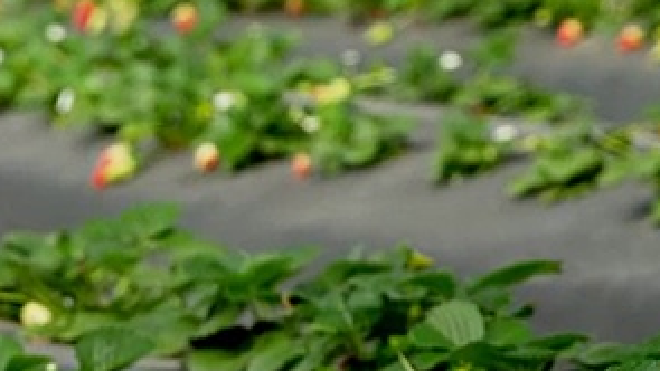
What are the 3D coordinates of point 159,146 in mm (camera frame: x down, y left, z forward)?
(-93, 405, 6558)

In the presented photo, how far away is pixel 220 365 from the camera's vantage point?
3.75 m

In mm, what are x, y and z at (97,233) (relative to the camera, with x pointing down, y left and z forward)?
(75, 361, 4274)

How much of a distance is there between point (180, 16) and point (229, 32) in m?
0.30

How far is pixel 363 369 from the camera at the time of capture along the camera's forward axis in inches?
141

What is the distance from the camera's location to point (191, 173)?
634 centimetres

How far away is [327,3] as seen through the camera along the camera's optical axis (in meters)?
9.31

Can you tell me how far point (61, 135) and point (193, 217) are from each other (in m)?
1.03

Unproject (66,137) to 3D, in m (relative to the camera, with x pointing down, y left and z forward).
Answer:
(-0.12, 0.67, 6.96)

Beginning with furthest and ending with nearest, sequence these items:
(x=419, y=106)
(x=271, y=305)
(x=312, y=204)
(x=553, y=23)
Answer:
(x=553, y=23) → (x=419, y=106) → (x=312, y=204) → (x=271, y=305)

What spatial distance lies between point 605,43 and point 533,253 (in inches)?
114

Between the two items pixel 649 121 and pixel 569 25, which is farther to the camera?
pixel 569 25

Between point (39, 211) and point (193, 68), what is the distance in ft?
2.34

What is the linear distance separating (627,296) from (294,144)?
1457mm

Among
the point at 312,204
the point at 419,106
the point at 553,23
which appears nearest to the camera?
the point at 312,204

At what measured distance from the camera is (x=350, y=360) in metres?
3.64

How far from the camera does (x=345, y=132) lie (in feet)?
20.4

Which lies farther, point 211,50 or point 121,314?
point 211,50

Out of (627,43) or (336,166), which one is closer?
(336,166)

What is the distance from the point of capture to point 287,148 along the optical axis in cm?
629

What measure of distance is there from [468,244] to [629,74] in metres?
2.43

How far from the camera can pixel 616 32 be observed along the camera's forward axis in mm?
8131

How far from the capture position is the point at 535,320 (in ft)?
16.2
